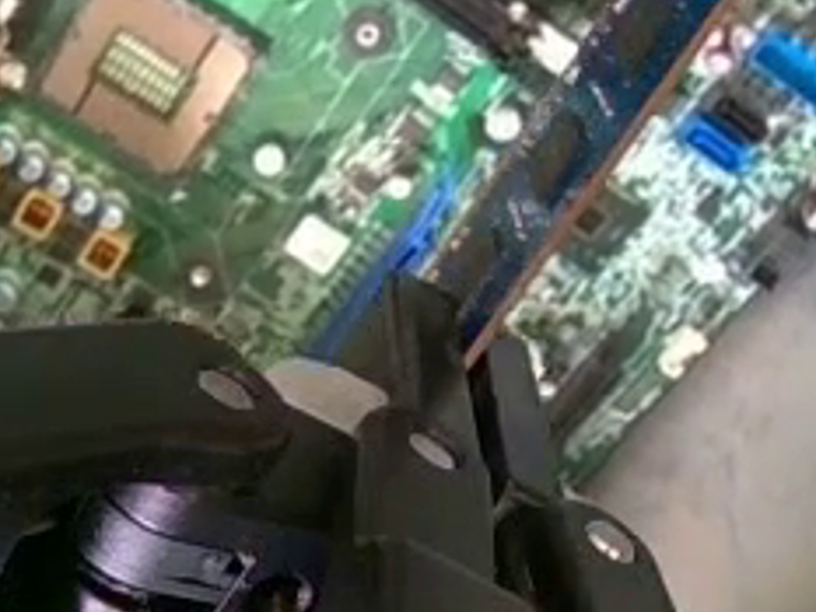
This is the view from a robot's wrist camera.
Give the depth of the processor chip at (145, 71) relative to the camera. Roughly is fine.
33 cm
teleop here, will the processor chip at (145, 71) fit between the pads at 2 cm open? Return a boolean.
false
